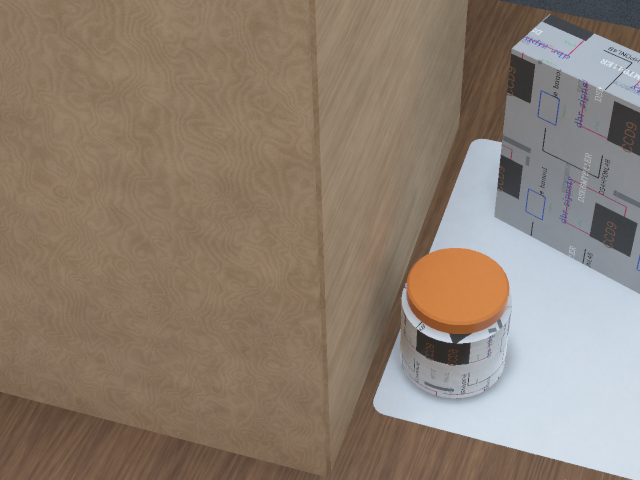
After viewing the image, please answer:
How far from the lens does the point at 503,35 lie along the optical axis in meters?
1.406

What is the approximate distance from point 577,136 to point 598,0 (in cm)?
59.3

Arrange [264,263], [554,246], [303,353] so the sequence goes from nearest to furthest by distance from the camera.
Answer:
[264,263] < [303,353] < [554,246]

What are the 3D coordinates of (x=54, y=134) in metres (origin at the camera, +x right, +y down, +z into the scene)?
(-0.170, -0.067, 0.841)

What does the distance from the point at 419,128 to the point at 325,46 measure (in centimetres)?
36.0

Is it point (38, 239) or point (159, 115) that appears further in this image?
point (38, 239)

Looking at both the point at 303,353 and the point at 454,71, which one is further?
the point at 454,71

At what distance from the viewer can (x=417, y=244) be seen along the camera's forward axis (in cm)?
120.2

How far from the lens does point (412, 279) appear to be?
1.043 meters

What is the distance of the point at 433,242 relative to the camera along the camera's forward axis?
1.203 metres

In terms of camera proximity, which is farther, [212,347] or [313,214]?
[212,347]

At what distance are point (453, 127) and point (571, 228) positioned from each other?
178 mm

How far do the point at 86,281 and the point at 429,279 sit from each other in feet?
0.893

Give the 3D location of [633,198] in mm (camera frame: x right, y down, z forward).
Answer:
(259, -34, 1088)

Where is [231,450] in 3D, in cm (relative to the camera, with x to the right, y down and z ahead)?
(-7.1, 16.8, 105.1)

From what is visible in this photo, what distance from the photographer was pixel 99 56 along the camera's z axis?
0.777m

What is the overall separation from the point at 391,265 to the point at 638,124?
0.232 meters

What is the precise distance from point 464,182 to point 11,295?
0.465 metres

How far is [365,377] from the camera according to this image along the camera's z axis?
1.097 metres

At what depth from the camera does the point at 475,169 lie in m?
1.267

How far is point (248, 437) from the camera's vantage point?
1029 millimetres

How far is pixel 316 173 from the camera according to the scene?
31.43 inches

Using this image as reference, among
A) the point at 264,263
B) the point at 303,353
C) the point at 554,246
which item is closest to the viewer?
the point at 264,263
